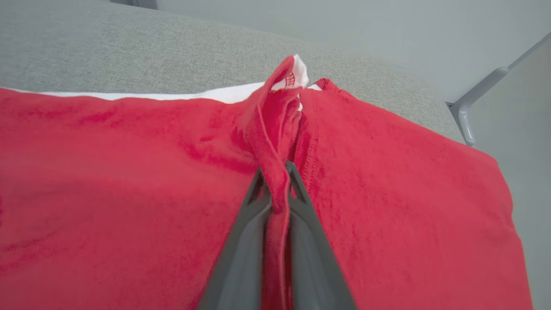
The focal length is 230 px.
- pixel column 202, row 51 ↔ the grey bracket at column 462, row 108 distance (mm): 844
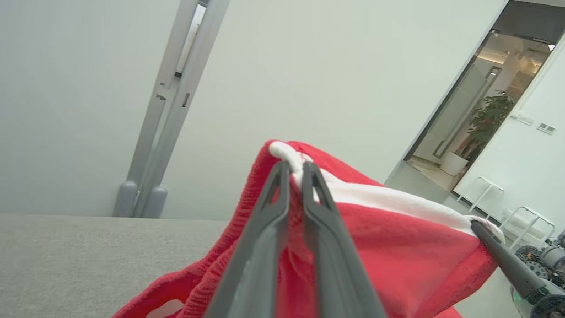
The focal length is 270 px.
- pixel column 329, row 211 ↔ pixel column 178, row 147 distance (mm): 655
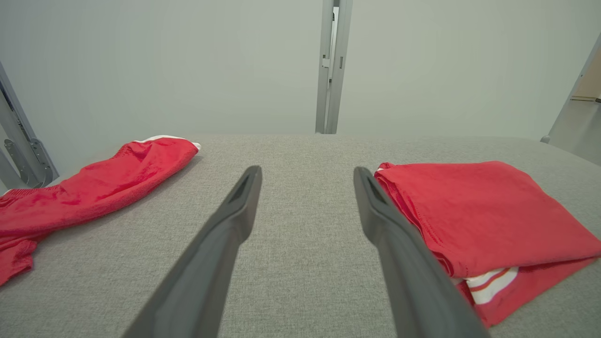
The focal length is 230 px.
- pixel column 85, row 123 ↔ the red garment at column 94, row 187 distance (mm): 697
